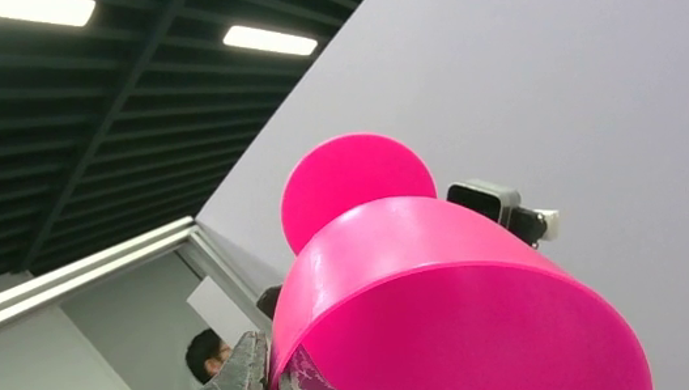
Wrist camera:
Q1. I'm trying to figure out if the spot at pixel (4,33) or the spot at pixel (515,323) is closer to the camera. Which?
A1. The spot at pixel (515,323).

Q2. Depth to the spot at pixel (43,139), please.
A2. 238.4 centimeters.

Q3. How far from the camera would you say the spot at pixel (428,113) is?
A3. 72.8 centimeters.

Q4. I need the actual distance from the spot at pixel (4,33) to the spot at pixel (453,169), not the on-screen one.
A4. 173.3 centimeters.

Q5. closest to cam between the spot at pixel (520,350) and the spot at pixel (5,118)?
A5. The spot at pixel (520,350).

